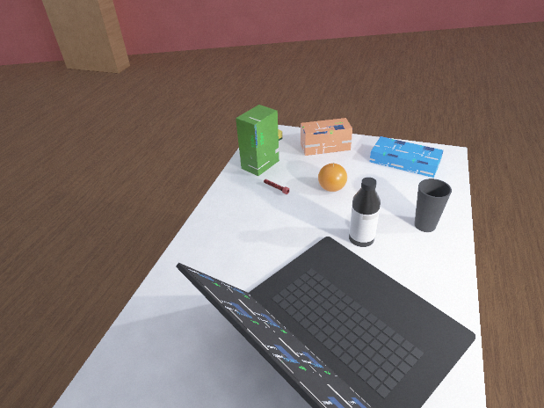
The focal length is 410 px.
Input: How far from the bottle at (365, 214) is the box at (258, 139)?
a: 21.1 centimetres
b: 12.1 centimetres
c: 64.4 centimetres
d: 36.9 centimetres
Output: d
Input: How far from point (377, 273) is the laptop at (343, 331)?
a: 32.9 centimetres
b: 16.0 centimetres
Output: b
Input: How far from point (425, 200) is point (132, 199)?
a: 267.0 centimetres
b: 175.0 centimetres
Output: b
Input: How far from point (344, 254) is point (466, 267)?
a: 39.8 centimetres
b: 25.2 centimetres
Output: b
Input: How far from point (489, 307) is point (167, 214)?
a: 92.3 centimetres
b: 153.9 centimetres
c: 256.5 centimetres
Output: b
Input: What's the distance to the box at (258, 139) from the camera position?
a: 106.2 centimetres
b: 64.6 centimetres
Output: a
